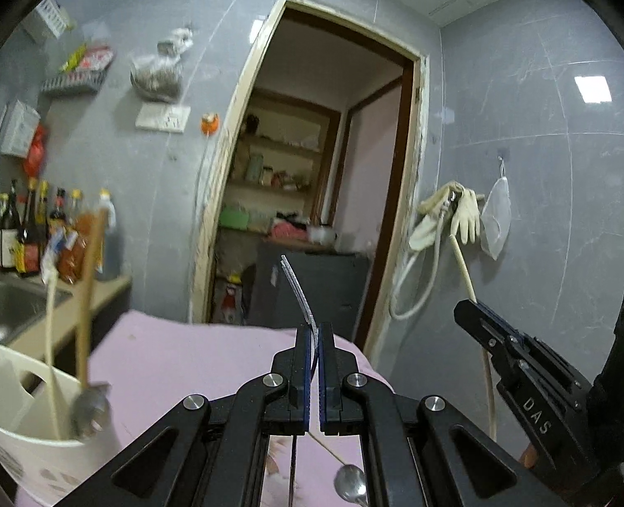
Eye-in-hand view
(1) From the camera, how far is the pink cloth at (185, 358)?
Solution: about 0.34 metres
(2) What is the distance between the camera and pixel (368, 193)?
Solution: about 1.56 metres
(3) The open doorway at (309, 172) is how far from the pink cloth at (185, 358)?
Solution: about 2.05 metres
